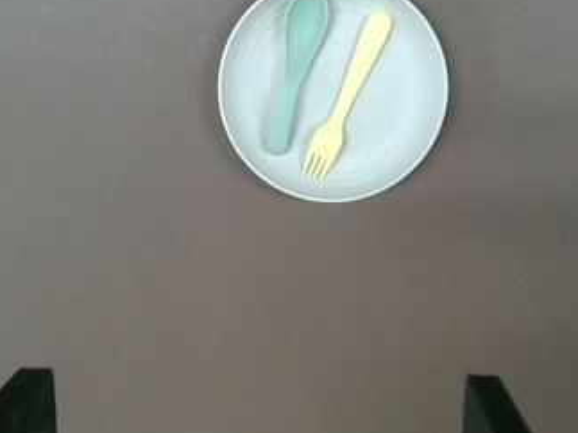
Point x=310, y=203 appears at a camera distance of 25.5in.
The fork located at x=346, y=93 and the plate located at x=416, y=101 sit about 2.5in from each other.
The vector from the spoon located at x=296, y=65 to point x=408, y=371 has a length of 12.4in.
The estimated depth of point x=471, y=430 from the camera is 5.9in.
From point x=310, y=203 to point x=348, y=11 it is 7.0in.
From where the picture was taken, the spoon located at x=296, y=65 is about 23.8in away.
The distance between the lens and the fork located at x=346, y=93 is 24.0in.
